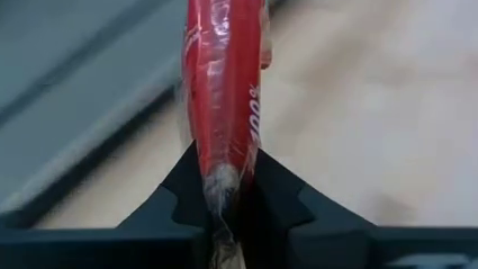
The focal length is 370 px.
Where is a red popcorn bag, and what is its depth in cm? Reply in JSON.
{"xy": [227, 51], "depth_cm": 8.0}
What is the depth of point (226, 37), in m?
0.081
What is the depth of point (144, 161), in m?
0.340
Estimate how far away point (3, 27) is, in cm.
220.8
